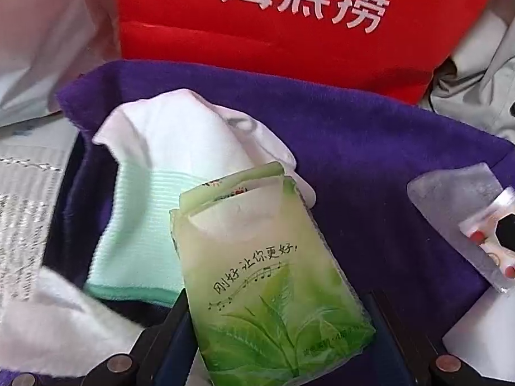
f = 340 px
Looking at the gripper camera image, is the small green tissue packet wider than 3 centimetres? Return a boolean.
Answer:
True
If someone dragged the small green tissue packet to the purple terry towel at (358, 145), would that drag bring the object closer to the camera or farther from it?
Answer:
Farther.
In the image, is the small green tissue packet down or up with respect to the purple terry towel at (358, 145)?
Answer:
Down.
The purple terry towel at (358, 145) is the destination. Which way should the small green tissue packet be pushed: left or right?
Answer:
Right.
